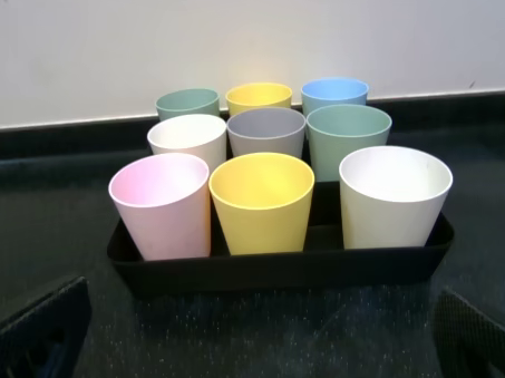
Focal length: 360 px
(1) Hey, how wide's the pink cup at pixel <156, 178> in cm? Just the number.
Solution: 7.4
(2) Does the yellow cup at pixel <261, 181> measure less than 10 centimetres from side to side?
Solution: yes
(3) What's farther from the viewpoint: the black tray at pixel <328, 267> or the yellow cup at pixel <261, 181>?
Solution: yellow cup
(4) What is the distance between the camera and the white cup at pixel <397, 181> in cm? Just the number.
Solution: 33.0
